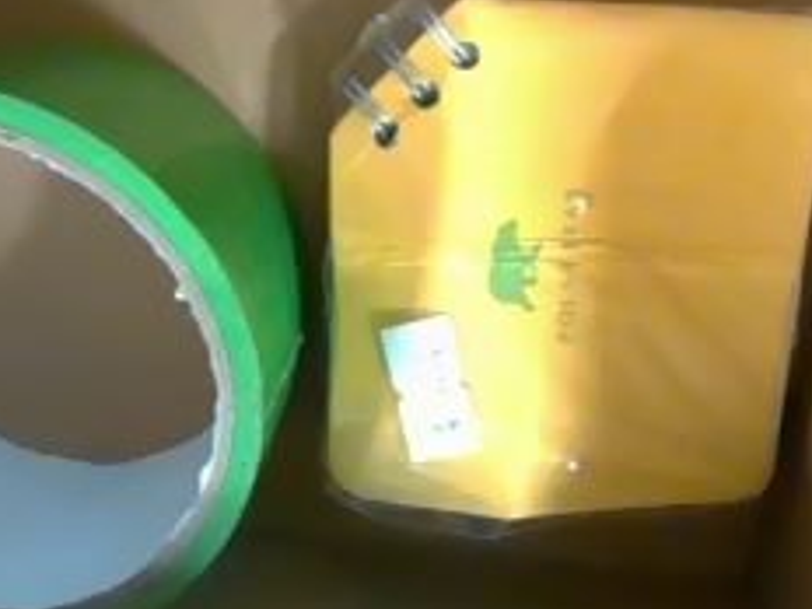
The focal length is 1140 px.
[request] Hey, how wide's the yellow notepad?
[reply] I'd put it at 7.6 cm.
